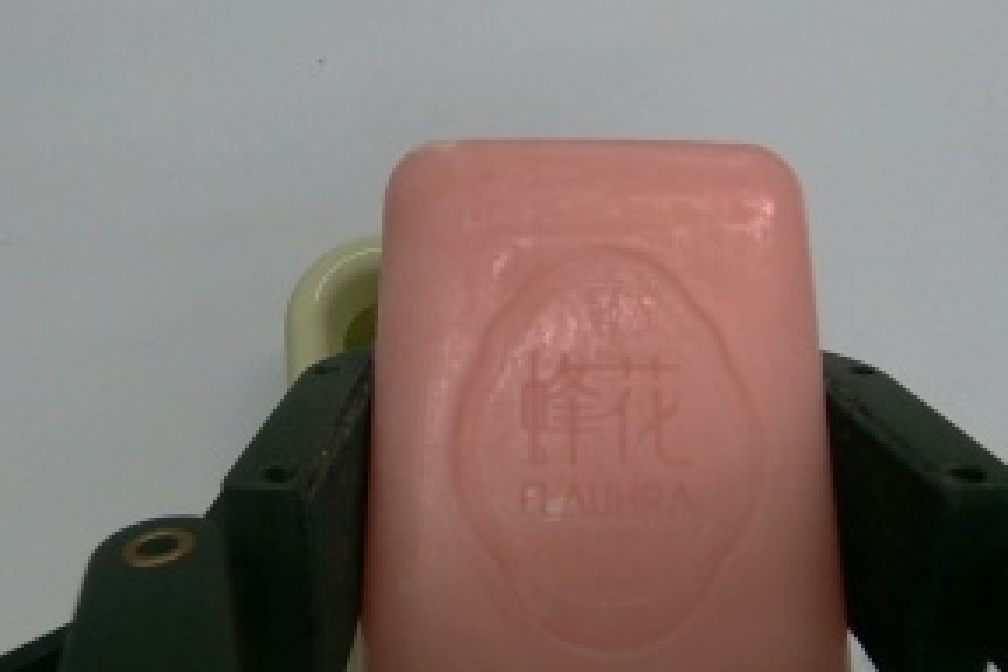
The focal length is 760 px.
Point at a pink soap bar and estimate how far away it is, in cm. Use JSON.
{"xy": [603, 600], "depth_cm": 7.6}
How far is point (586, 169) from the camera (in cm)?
8.7
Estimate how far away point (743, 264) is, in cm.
8.5
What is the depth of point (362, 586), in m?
0.082
